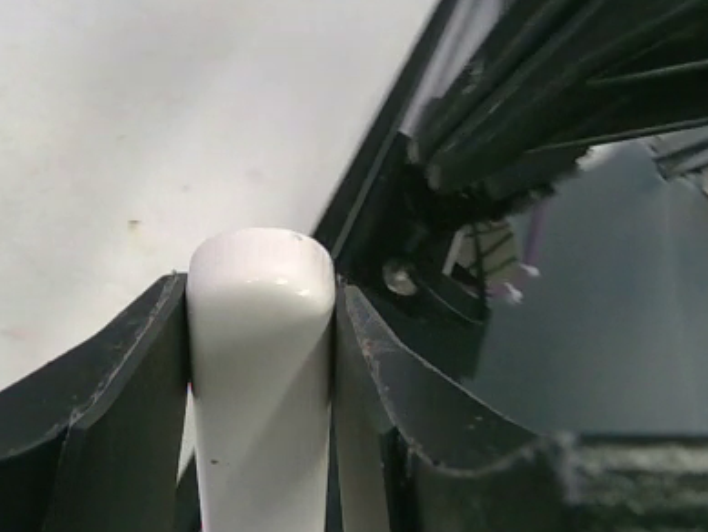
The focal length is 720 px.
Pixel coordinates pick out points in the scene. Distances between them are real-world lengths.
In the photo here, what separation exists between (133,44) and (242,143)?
103 mm

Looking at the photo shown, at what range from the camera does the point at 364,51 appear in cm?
60.7

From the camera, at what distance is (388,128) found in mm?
594

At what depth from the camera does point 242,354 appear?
0.101 metres

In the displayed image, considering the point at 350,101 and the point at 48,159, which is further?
the point at 350,101

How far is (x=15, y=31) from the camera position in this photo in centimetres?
43.3

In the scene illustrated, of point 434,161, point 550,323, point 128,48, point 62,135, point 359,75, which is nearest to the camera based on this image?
point 434,161

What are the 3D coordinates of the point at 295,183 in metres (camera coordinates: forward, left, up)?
(0.525, 0.043, 0.061)

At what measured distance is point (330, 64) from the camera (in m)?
0.579

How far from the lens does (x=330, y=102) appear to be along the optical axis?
1.859 ft

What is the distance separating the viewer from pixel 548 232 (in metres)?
0.668

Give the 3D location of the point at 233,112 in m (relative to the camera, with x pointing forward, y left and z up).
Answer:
(0.511, 0.088, 0.112)

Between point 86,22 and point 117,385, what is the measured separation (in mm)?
444

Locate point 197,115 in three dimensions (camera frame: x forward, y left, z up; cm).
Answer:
(49.3, 11.1, 10.6)

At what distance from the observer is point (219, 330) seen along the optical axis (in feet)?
0.360

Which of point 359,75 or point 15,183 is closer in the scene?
point 15,183

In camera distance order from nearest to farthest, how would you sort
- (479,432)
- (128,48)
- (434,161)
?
(479,432) < (434,161) < (128,48)

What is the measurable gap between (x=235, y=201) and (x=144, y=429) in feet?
1.398

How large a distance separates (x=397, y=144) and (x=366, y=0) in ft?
0.481

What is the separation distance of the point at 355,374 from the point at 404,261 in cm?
44.4

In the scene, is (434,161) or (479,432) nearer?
(479,432)

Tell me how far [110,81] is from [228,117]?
8.8 cm

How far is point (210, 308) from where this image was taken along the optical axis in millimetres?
126
